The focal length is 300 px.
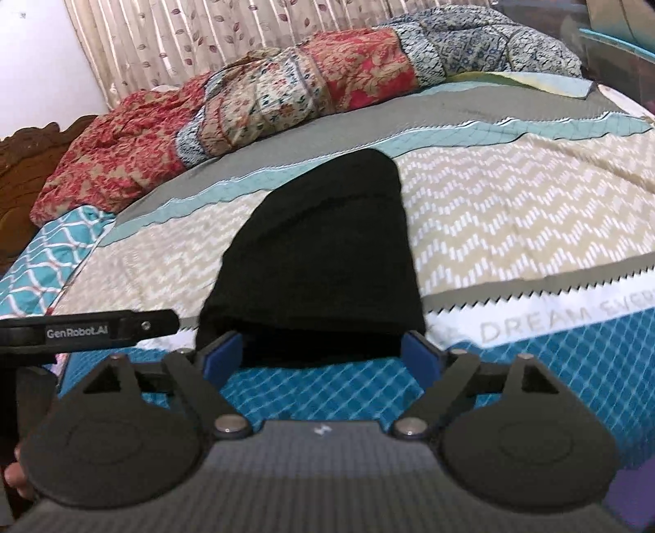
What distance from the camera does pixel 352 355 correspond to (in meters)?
0.219

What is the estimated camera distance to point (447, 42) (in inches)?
22.22

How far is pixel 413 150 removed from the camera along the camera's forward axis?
42.5 centimetres

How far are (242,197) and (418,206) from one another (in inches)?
12.53

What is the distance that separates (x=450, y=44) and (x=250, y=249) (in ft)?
2.331

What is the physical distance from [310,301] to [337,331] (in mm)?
29

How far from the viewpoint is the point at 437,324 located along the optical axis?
0.215 m

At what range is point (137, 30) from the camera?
37.54 inches

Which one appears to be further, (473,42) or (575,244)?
(473,42)

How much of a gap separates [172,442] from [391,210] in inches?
9.64

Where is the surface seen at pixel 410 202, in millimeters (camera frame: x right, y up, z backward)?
(104, 70, -338)

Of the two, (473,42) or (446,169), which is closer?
(446,169)

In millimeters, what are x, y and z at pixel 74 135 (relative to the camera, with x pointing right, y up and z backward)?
(-1085, 562, -932)

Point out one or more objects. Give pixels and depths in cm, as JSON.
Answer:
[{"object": "curtain", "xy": [172, 37], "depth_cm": 101.1}, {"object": "pants", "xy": [319, 262], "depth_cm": 24.0}]

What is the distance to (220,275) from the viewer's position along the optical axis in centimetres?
29.2

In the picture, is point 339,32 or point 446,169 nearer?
point 446,169

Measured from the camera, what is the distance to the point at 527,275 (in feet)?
0.690

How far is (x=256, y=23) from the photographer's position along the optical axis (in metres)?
0.989
